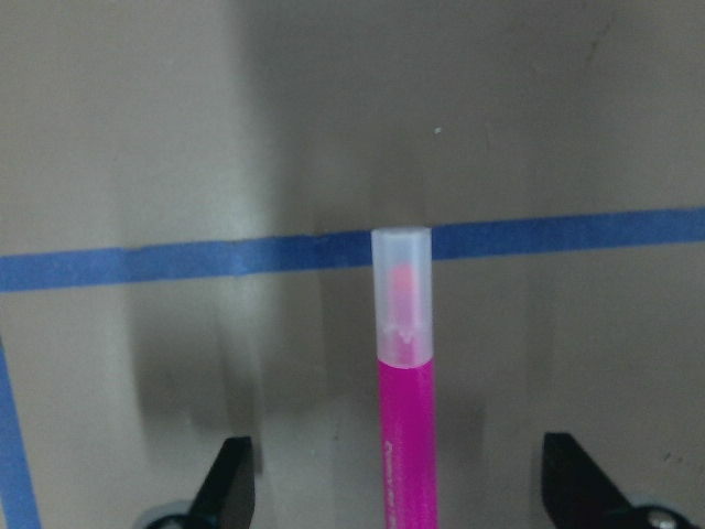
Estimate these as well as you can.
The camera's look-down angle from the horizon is 79°.
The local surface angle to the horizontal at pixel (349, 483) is 0°.
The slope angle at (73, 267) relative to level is 0°.
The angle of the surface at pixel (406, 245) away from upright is 83°.
